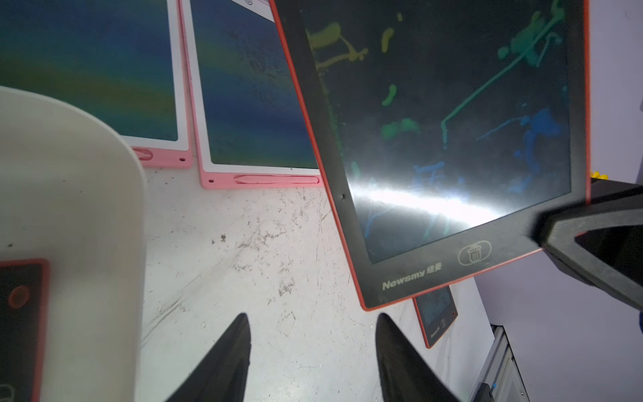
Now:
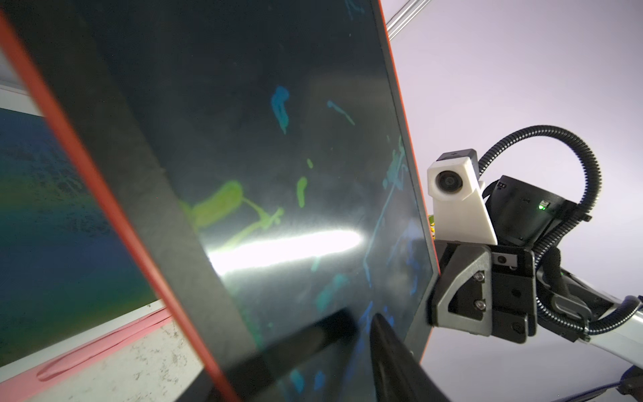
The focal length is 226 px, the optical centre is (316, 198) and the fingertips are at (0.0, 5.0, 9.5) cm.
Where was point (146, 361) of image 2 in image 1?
[285, 204]
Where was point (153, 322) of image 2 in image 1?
[292, 181]
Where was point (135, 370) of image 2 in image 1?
[279, 206]
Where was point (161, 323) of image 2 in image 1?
[296, 184]
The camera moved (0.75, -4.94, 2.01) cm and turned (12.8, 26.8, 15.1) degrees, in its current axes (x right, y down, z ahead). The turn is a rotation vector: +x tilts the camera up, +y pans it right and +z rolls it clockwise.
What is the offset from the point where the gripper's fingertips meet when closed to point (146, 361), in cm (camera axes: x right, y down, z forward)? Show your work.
Match in image 1: (285, 204)
Lens distortion: small, but non-square pixels can throw off triangulation
Depth by eye ≈ 20.9 cm
Right of the camera ≈ -15.8 cm
Down from the camera ≈ 14.2 cm
From the fingertips = (right, down, depth) - fingertips = (-15.8, 14.2, 20.9) - (0.0, 5.0, 9.5) = (-15.8, 9.2, 11.4) cm
Would the fingertips close on that exact spot? no
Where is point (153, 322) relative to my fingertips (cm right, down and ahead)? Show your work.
Match in image 1: (292, 181)
Lens distortion: small, but non-square pixels can throw off triangulation
Depth by eye ≈ 22.7 cm
Right of the camera ≈ -16.4 cm
Down from the camera ≈ 11.7 cm
From the fingertips = (right, down, depth) - fingertips = (-16.4, 11.7, 22.7) - (0.0, 5.0, 9.5) = (-16.4, 6.7, 13.2) cm
Would the fingertips close on that exact spot? no
